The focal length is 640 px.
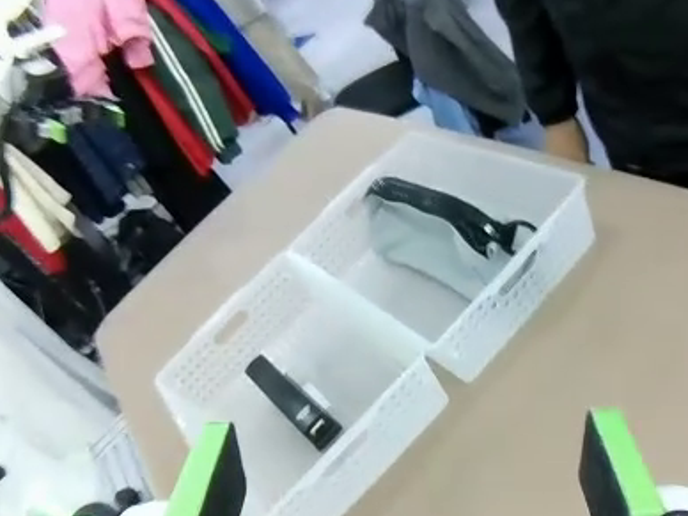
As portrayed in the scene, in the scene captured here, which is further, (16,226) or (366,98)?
(366,98)

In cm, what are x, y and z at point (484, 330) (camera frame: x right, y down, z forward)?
(12.0, 6.3, 54.3)

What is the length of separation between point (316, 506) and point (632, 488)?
0.45 m

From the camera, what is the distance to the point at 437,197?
61.0cm

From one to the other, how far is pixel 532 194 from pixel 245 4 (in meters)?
3.03

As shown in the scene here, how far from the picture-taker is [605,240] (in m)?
0.58

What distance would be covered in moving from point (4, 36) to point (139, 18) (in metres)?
0.44

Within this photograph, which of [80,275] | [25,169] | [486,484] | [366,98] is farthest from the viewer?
[80,275]

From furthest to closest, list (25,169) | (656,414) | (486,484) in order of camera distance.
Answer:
(25,169) → (486,484) → (656,414)

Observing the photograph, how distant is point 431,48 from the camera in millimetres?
2086

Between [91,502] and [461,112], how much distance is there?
5.787ft

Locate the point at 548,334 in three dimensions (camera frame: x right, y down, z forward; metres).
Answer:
(0.181, 0.068, 0.550)

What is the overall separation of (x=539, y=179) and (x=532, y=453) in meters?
0.27

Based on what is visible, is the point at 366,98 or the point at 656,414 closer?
the point at 656,414

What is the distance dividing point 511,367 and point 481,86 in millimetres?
1777

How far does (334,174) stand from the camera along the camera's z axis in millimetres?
978

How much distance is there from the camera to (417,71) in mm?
2169

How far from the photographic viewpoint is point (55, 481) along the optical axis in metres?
0.94

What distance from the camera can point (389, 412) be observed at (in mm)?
514

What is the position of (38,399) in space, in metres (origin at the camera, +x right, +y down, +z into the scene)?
(-1.023, 0.468, 1.951)

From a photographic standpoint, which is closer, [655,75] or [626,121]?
[655,75]

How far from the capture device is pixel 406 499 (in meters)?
0.51

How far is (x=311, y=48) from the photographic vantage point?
4722 mm
